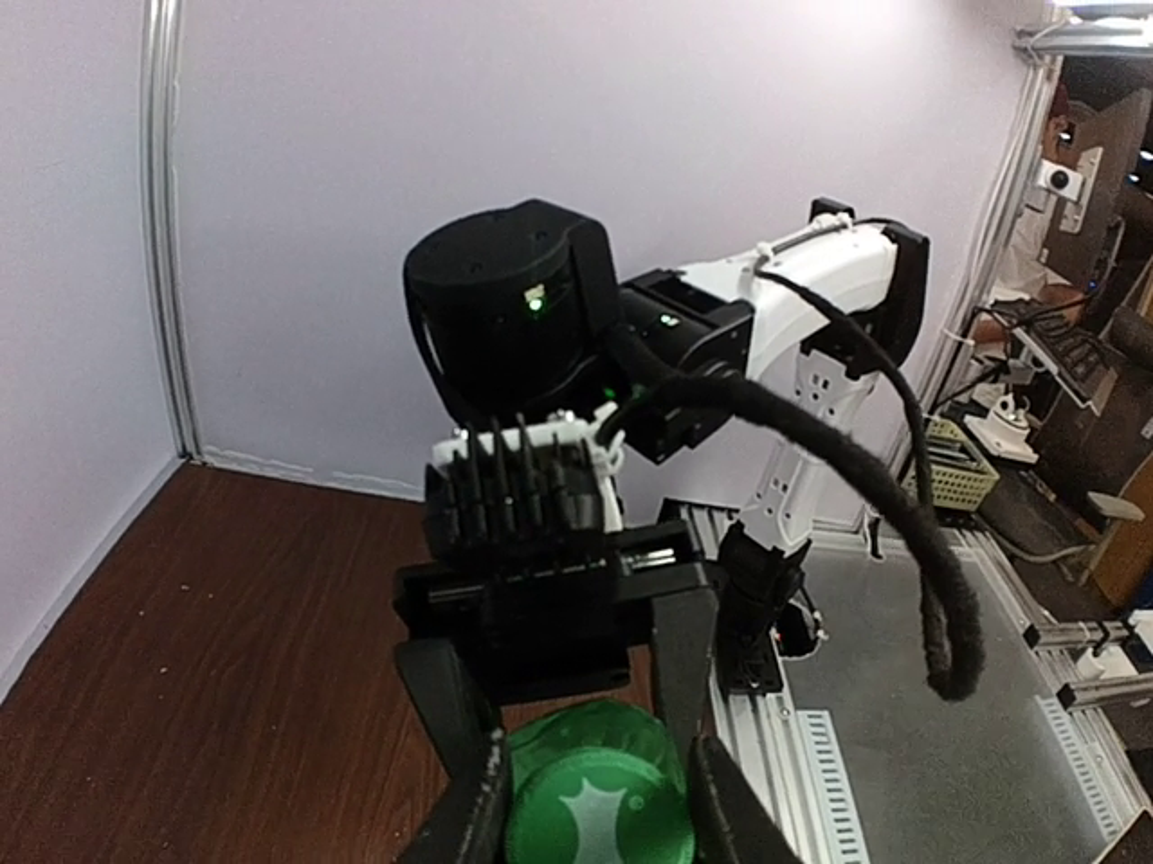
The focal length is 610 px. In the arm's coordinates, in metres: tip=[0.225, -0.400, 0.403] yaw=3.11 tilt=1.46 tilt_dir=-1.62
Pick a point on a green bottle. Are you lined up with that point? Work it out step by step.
Green bottle: pixel (599, 774)
Spot straight below the gripper: (598, 764)
Error right in the picture ≈ -0.001 m
Error up in the picture ≈ -0.007 m
Picture right, in the arm's axes = (cos(yaw), sin(yaw)) = (cos(3.11), sin(3.11)) = (-1.000, 0.032)
Picture up, in the arm's axes = (-sin(yaw), cos(yaw)) = (-0.032, -1.000)
Move = error right × picture right + error up × picture up = -0.001 × (-1.000, 0.032) + (-0.007) × (-0.032, -1.000) = (0.001, 0.007) m
Goal = tip + move = (0.225, -0.400) + (0.001, 0.007) = (0.226, -0.393) m
Length of the move = √(0.001² + 0.007²) = 0.007 m
Lined up (within 0.02 m)? 0.007 < 0.02, so yes
